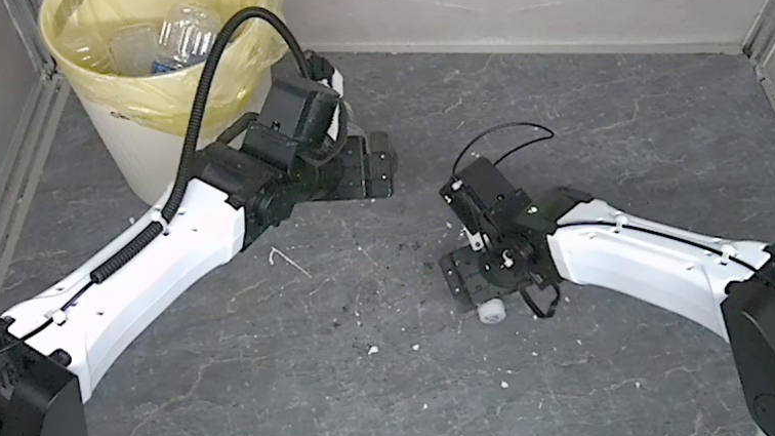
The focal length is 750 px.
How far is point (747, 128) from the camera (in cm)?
114.5
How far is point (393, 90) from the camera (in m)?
1.18
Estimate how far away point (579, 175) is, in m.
1.08
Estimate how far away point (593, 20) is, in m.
1.23
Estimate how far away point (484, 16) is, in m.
1.22
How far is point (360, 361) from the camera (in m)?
0.90
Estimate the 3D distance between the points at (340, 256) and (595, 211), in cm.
42.8
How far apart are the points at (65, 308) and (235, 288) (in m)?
0.50
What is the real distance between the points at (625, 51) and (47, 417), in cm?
106.3
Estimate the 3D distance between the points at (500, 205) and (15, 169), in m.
0.78
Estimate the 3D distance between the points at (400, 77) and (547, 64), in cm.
24.5
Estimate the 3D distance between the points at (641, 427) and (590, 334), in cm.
11.8
